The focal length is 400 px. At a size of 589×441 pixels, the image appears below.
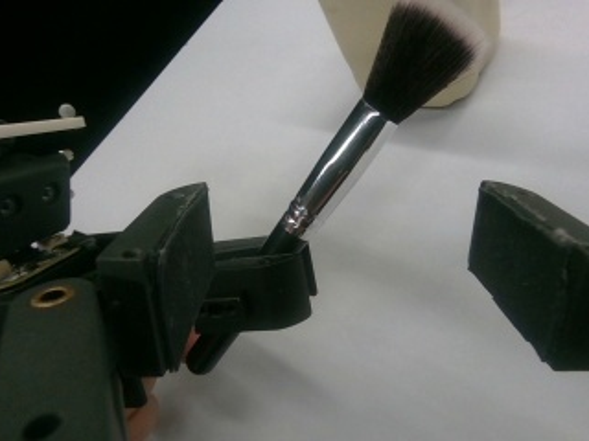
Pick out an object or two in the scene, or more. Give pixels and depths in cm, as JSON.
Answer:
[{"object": "brush", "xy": [339, 173], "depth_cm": 12.3}]

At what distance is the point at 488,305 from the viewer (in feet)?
0.592

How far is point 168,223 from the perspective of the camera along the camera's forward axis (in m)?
0.082

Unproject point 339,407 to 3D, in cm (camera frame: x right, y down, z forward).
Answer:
(2.2, 8.9, 18.9)

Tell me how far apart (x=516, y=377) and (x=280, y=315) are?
0.107 m

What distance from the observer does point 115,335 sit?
74mm

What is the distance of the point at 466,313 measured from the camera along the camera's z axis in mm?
184

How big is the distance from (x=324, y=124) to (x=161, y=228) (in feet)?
0.792

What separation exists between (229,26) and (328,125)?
263 millimetres

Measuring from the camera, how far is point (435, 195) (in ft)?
0.739

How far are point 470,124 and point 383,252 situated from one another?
0.098 meters

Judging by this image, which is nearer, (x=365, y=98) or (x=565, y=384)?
(x=365, y=98)

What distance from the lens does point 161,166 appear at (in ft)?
1.253

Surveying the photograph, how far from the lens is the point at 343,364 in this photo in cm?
19.9

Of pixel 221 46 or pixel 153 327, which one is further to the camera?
pixel 221 46

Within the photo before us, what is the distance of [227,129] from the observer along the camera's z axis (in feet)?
1.188

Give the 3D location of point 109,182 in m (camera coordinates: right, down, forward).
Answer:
(-0.185, -0.038, 0.410)

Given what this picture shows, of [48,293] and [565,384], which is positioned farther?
[565,384]
